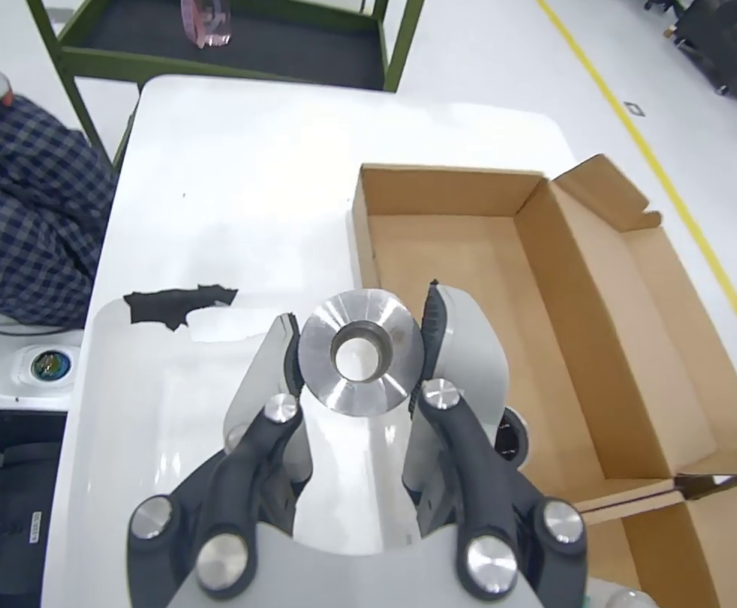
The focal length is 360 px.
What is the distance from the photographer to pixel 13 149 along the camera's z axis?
458 mm

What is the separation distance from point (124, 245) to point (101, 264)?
0.086 ft

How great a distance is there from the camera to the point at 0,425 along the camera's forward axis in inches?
18.51

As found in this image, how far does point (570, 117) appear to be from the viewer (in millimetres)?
1672

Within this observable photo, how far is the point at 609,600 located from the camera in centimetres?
19.1

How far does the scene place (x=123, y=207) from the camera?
358 mm

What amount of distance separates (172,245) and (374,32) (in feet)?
2.818

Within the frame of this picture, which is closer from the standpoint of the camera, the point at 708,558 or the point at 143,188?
the point at 708,558

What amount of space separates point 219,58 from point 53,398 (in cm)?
72.2

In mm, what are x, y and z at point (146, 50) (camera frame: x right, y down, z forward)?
(-459, -523, 722)

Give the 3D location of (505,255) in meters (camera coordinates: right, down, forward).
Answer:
(0.156, -0.056, 0.408)

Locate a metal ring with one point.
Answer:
(329, 389)

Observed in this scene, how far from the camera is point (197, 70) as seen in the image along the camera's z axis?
66.1 centimetres

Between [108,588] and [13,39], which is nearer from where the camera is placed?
[108,588]

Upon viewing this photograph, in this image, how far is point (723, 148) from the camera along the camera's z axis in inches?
74.59

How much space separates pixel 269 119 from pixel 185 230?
18.8cm

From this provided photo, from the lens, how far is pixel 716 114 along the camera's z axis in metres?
2.087

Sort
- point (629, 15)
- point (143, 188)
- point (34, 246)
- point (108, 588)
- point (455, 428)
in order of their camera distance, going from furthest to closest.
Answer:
point (629, 15), point (34, 246), point (143, 188), point (108, 588), point (455, 428)
